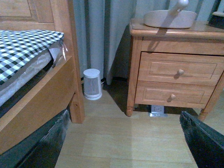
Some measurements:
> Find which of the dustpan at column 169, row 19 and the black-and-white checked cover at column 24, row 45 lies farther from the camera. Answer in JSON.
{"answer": "dustpan"}
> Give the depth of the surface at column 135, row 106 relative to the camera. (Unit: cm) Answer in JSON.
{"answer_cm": 93.7}
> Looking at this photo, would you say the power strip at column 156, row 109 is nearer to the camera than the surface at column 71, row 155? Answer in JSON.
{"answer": false}
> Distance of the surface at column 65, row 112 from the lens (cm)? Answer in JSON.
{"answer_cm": 9.4}
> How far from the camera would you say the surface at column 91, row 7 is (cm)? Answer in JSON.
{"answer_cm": 82.0}
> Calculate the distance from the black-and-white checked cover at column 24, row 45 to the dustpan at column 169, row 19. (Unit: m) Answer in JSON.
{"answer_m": 0.537}
